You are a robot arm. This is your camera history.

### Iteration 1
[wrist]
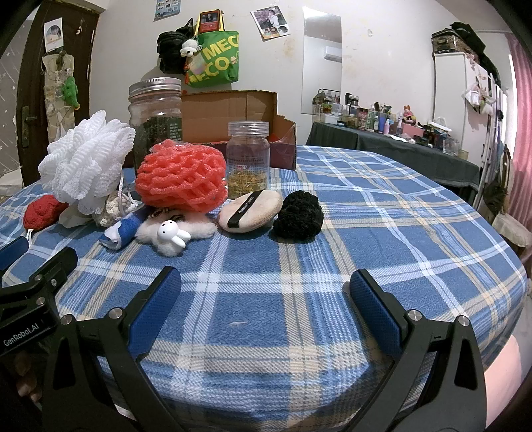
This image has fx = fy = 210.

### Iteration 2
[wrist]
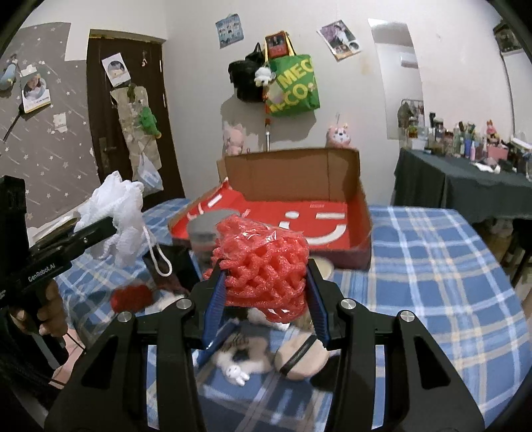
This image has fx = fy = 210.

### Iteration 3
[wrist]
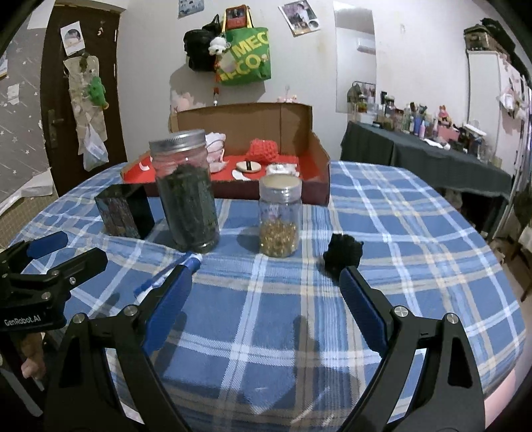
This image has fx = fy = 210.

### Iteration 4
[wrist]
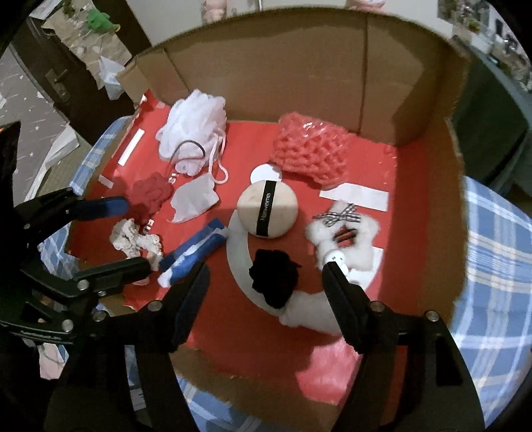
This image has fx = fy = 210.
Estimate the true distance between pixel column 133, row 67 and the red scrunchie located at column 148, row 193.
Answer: approx. 19 cm
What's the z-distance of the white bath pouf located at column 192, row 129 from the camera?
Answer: approx. 18 cm
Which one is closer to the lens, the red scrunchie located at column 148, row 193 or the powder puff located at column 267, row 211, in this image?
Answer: the powder puff
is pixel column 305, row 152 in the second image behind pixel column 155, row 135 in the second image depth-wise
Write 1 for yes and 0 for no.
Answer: 0
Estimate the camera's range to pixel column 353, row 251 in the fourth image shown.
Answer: approx. 14 cm
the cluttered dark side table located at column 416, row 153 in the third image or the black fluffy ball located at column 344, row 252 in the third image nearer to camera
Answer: the black fluffy ball
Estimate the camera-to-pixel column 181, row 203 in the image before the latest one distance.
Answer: approx. 18 cm
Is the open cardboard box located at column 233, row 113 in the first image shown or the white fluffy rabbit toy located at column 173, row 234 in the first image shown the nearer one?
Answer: the white fluffy rabbit toy
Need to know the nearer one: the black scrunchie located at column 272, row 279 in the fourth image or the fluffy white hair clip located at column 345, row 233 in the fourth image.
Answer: the black scrunchie
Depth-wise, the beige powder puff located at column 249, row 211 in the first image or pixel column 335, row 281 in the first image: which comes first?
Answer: pixel column 335, row 281 in the first image
